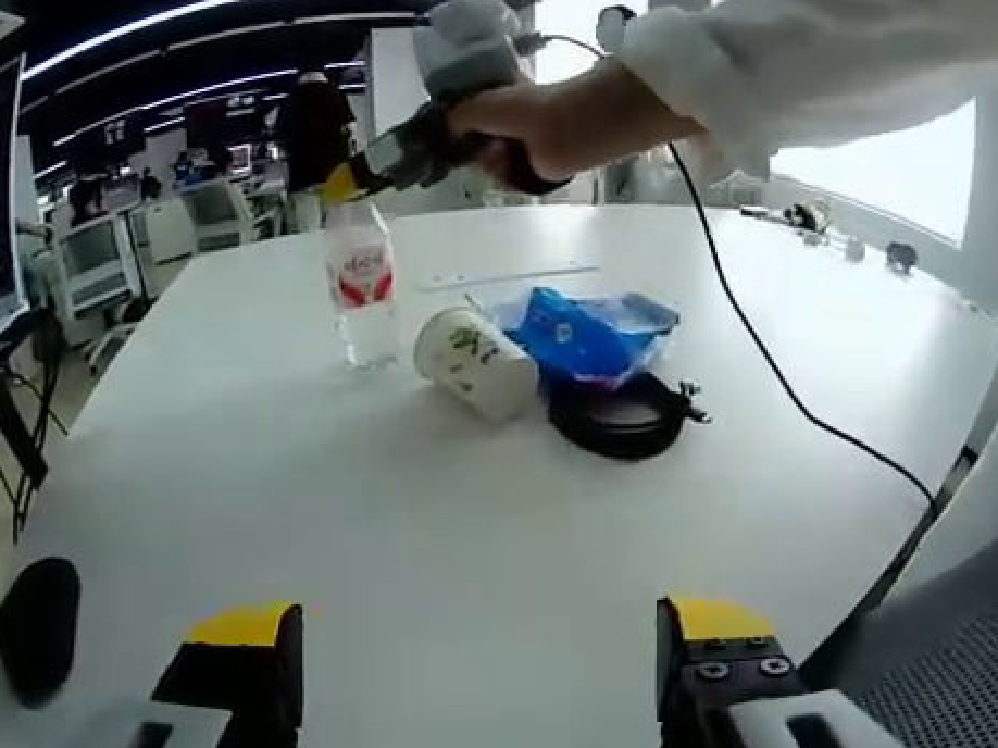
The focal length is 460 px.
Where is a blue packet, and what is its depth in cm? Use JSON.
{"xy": [590, 338], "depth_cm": 38.2}
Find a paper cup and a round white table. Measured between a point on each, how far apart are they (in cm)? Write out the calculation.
Paper cup: pixel (470, 364), depth ≈ 33.0 cm
Round white table: pixel (422, 583), depth ≈ 22.7 cm
Gap in the image plane ≈ 12.5 cm
Depth gap = 33.0 - 22.7 = 10.3 cm
Straight-line distance = √(gap in the image plane² + depth gap²) = √(12.5² + 10.3²) = 16.2 cm
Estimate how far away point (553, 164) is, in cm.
25.5
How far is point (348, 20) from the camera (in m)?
3.96
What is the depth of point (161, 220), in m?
3.90
